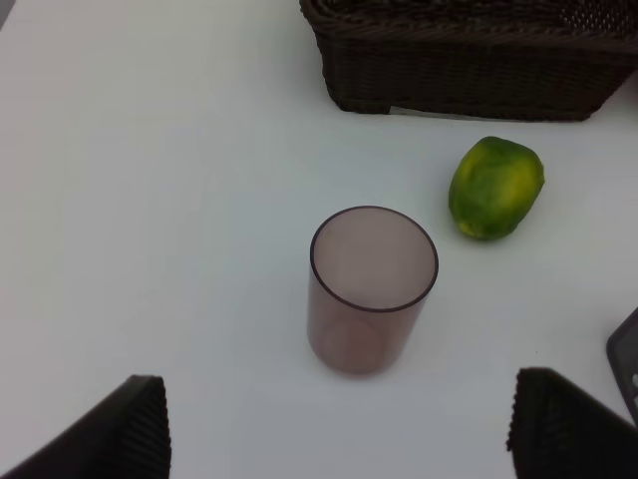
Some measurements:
[request] what's the real distance point (442, 182) to the cup seen at (371, 284)
In m, please.
[reply] 0.154
[request] Which one is more in the foreground, point (442, 182) or the cup seen at (371, 284)?
[reply] cup seen at (371, 284)
[request] Determine the additional camera distance of point (437, 122) over point (245, 376). In m, please.
[reply] 0.152
